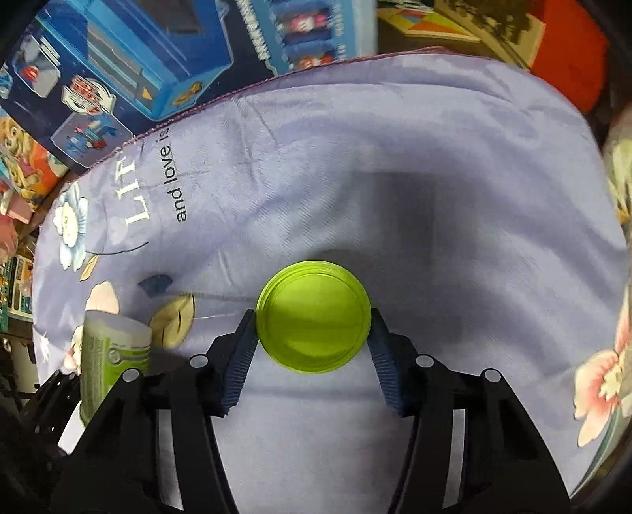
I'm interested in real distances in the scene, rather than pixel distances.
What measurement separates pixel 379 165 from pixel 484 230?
83mm

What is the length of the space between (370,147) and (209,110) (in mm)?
128

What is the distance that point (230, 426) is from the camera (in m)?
0.131

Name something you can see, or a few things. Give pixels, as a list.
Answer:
- bottle (114, 356)

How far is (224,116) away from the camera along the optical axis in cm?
15.7

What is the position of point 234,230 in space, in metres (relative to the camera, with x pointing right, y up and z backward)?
(-0.056, 0.017, -0.168)

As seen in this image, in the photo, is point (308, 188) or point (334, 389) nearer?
point (334, 389)

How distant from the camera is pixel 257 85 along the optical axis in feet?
0.489

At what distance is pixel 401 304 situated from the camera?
13.5cm

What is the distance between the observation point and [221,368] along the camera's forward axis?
73 mm

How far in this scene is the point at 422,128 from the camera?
0.145 m

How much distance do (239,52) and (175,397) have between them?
21.3 centimetres

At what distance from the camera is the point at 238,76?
0.155 meters

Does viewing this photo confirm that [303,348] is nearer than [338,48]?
Yes

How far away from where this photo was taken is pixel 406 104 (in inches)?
5.73

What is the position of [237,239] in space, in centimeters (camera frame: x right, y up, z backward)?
(-5.3, 1.0, -16.4)

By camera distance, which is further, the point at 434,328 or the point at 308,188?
the point at 308,188

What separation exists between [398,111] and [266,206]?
0.392 feet
